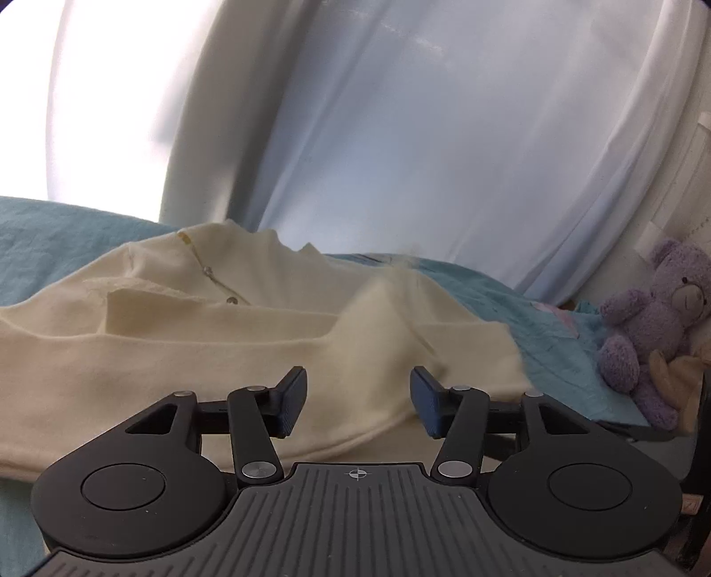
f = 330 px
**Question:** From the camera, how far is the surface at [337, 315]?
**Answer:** 302 mm.

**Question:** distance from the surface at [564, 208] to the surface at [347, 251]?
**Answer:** 440 mm.

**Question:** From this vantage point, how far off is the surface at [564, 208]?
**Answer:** 553 mm.

